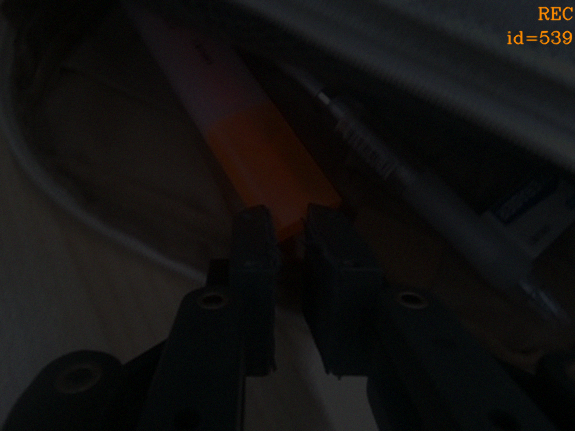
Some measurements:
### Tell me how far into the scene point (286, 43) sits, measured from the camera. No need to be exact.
9 centimetres

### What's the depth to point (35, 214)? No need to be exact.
12 centimetres

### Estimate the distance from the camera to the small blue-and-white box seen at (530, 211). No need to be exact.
13 centimetres

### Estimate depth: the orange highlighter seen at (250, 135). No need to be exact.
11 centimetres

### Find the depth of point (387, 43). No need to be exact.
7 centimetres

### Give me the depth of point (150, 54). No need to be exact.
14 centimetres

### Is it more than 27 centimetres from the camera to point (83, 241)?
no

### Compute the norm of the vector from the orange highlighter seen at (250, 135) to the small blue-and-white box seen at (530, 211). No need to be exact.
9 centimetres

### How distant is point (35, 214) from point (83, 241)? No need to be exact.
2 centimetres

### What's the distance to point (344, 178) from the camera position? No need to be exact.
13 centimetres

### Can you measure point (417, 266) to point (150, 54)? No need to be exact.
12 centimetres

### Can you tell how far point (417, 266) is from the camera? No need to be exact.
12 centimetres

